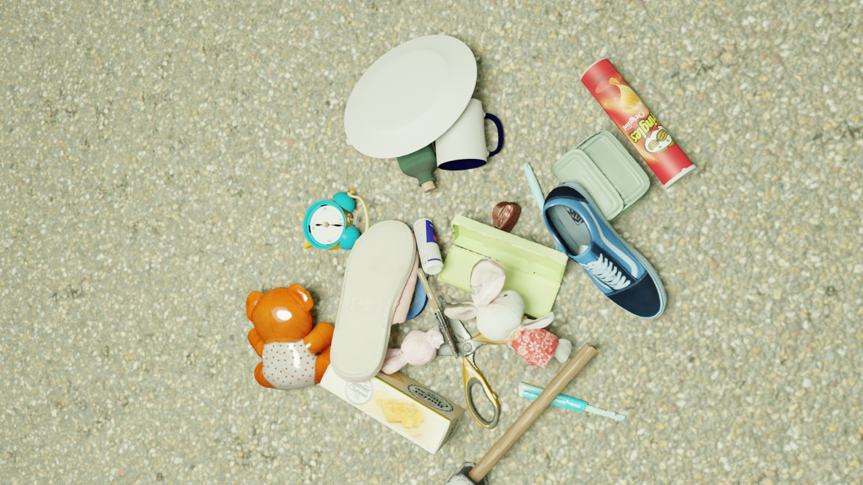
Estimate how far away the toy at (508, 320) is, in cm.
91.1
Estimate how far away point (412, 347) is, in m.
0.954
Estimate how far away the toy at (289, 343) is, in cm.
103.4
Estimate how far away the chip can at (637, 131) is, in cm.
92.7
